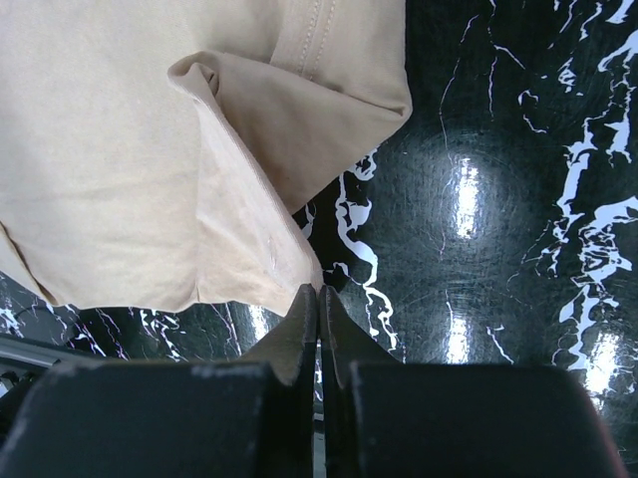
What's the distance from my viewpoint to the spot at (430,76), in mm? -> 192 mm.
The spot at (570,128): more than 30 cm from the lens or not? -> No.
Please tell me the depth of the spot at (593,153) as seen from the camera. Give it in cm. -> 18.6 cm.
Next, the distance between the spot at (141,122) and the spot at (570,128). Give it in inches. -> 10.0 in.
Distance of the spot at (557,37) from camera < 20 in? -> Yes.
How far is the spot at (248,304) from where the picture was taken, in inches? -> 12.7 in.
